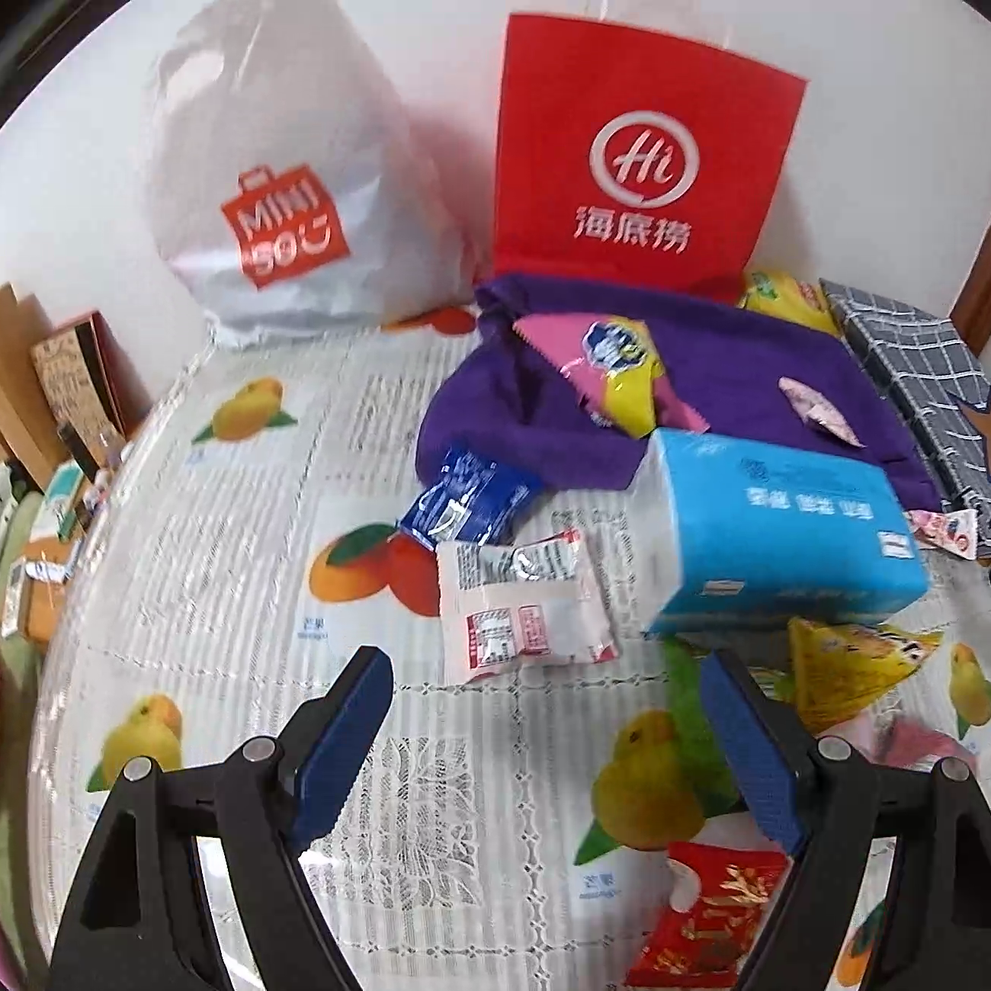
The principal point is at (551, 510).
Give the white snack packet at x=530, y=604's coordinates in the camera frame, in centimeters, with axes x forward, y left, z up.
(20.6, 0.7, -3.3)

